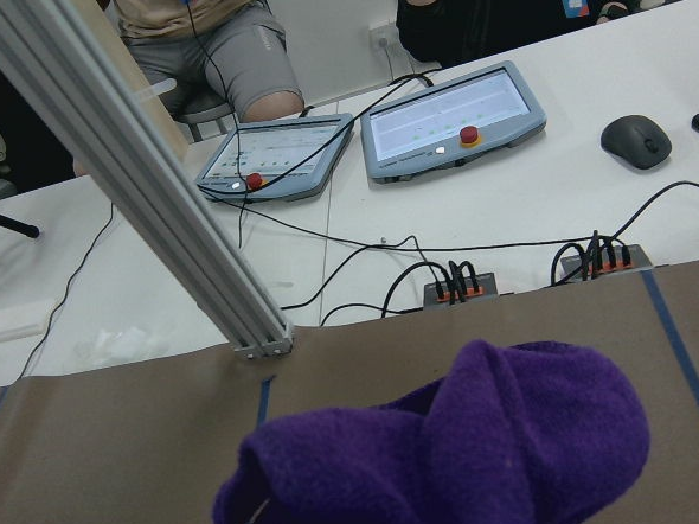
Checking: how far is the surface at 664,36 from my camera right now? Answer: ~95.9 cm
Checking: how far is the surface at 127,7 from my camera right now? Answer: ~137.4 cm
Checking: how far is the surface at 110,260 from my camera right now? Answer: ~106.2 cm
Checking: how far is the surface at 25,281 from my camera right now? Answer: ~111.1 cm
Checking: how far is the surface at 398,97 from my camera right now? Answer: ~107.7 cm
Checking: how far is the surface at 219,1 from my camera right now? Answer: ~136.1 cm
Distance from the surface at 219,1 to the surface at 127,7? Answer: ~23.6 cm
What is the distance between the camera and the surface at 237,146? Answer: ~113.2 cm
